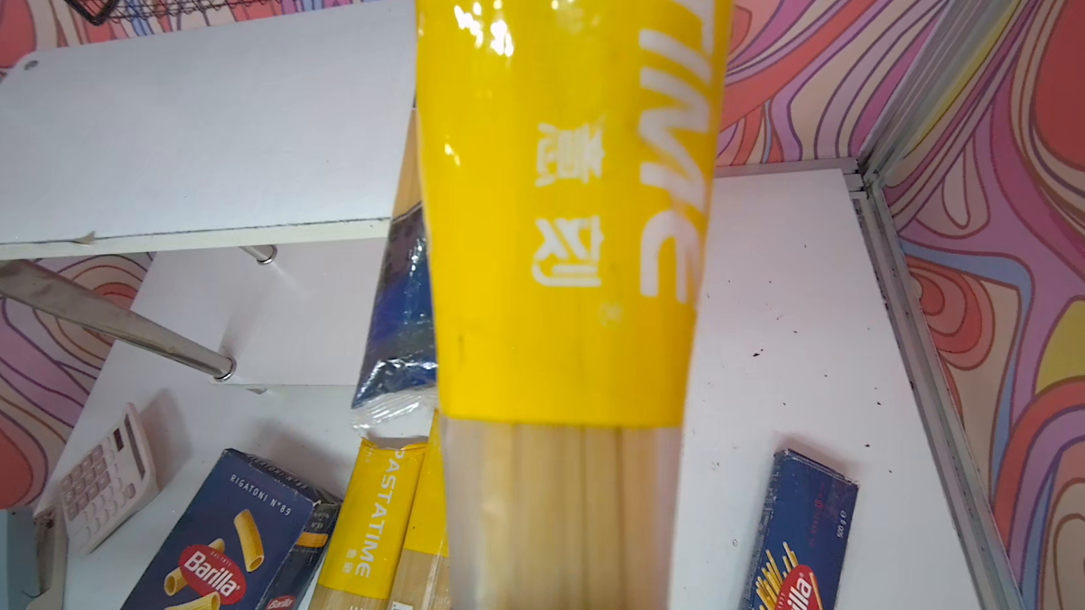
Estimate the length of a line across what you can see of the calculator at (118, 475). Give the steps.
Actual span ~ 15.1 cm
Edge pixels: (67, 532), (147, 443)
Span in pixels = sqrt((147 - 67)**2 + (532 - 443)**2) = 120 px
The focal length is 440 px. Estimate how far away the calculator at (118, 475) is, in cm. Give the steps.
Distance from the camera = focal length * actual span / span in pixels = 440 * 15.1 / 120 = 55.4 cm
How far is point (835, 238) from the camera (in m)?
0.573
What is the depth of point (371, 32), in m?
0.319
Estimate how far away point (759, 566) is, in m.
0.412
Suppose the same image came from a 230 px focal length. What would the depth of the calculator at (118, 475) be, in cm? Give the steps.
Distance from the camera = focal length * actual span / span in pixels = 230 * 15.1 / 120 = 28.9 cm
